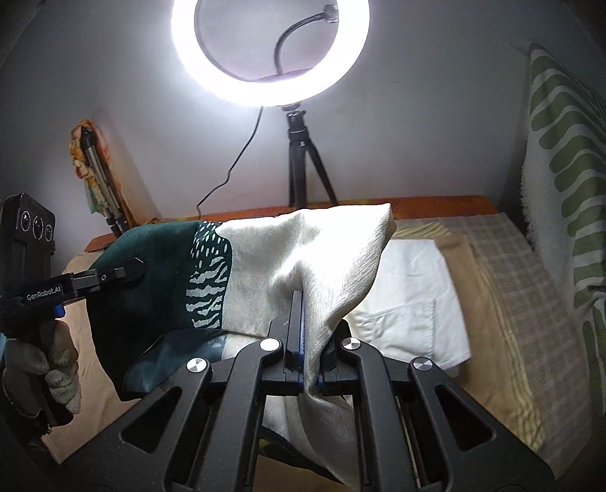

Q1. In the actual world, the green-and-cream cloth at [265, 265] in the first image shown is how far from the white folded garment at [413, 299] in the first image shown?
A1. 6.7 inches

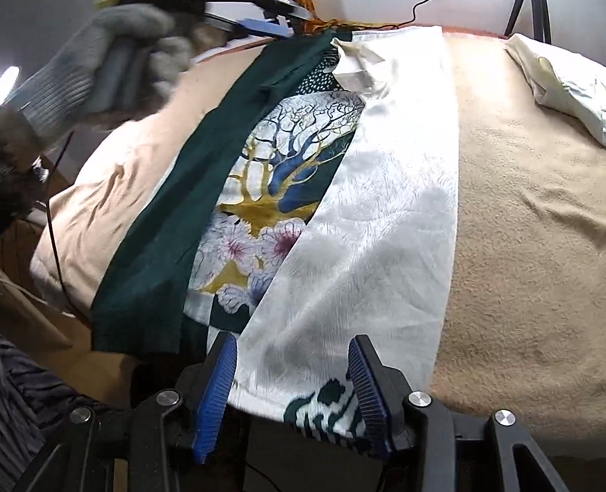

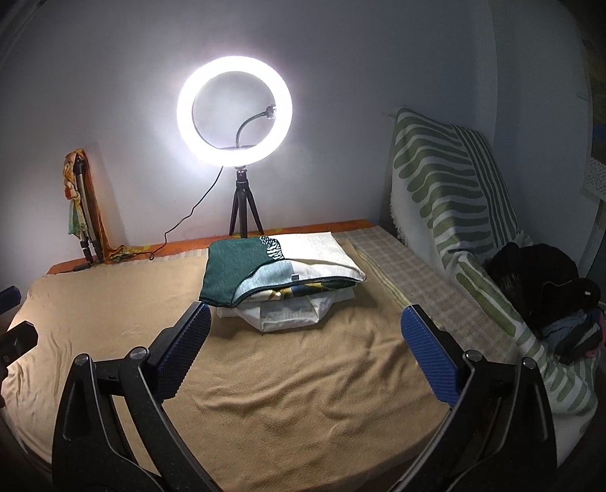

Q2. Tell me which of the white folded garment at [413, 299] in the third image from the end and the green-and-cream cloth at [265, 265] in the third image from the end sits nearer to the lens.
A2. The green-and-cream cloth

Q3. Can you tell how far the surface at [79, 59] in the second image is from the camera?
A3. 5.1 inches

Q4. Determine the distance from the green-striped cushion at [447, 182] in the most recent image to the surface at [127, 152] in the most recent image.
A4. 36.5 inches

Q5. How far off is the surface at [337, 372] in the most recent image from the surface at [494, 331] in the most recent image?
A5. 13.9 inches

